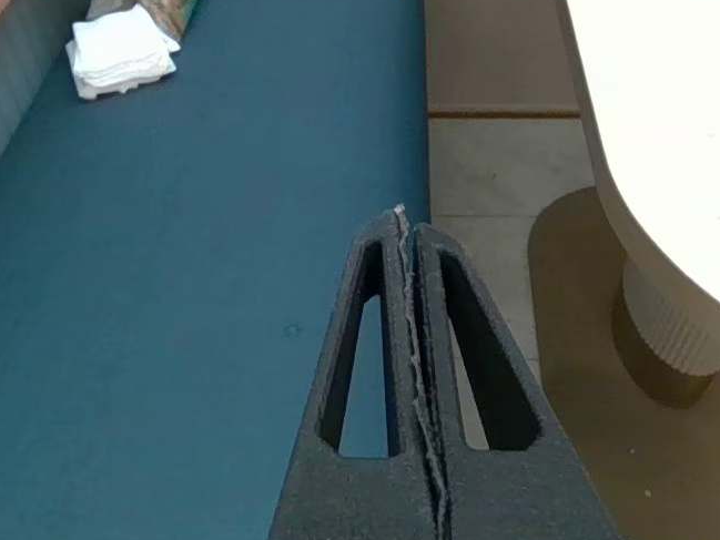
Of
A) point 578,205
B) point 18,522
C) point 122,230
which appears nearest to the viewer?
point 18,522

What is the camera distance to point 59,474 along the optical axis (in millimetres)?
578

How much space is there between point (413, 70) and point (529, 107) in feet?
2.412

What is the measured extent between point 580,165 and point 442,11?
42.5 cm

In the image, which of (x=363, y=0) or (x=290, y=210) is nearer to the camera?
(x=290, y=210)

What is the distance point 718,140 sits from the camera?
376 millimetres

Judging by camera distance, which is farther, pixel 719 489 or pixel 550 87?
pixel 550 87

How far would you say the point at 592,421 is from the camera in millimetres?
1101

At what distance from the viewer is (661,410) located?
110.6 centimetres

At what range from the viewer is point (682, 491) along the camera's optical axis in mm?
1029

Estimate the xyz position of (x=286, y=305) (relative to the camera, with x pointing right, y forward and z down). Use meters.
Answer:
(-0.070, 0.685, 0.034)

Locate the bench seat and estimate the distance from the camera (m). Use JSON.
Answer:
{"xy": [156, 304], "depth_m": 0.693}

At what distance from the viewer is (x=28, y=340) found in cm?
66.8

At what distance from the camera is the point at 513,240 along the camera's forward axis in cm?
138.2

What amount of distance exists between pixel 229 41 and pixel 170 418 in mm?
595

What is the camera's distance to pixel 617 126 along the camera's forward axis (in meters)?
0.384

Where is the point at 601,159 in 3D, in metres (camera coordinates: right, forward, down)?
(0.123, 0.373, -0.057)

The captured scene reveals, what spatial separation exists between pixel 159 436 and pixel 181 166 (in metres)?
0.347
